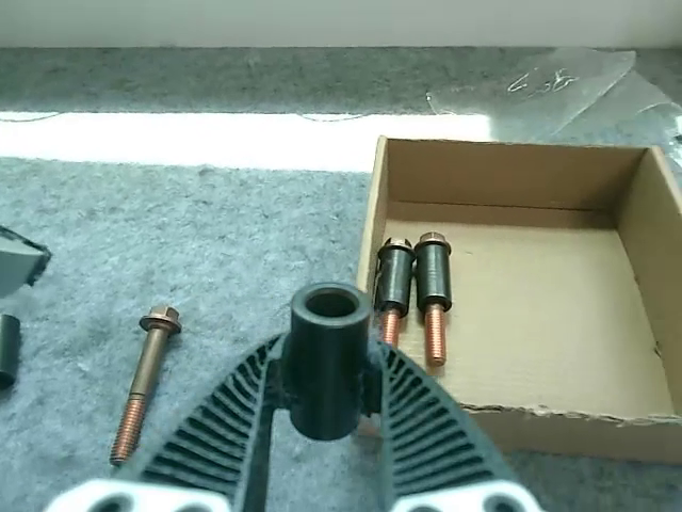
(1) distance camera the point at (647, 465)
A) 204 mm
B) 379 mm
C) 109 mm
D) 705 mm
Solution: A) 204 mm
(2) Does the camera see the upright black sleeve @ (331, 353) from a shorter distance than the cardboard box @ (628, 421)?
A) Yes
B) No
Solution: A) Yes
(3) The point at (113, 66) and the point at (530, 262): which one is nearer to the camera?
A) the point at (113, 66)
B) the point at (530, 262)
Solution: B) the point at (530, 262)
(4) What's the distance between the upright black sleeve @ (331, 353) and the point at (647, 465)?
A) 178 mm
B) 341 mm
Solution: A) 178 mm
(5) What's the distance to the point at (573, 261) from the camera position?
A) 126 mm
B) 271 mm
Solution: B) 271 mm
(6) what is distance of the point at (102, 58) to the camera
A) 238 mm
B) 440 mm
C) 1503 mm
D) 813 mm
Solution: B) 440 mm
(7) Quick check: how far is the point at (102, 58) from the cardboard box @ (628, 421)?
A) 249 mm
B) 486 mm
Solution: B) 486 mm
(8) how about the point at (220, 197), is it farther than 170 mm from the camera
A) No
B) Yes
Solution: B) Yes
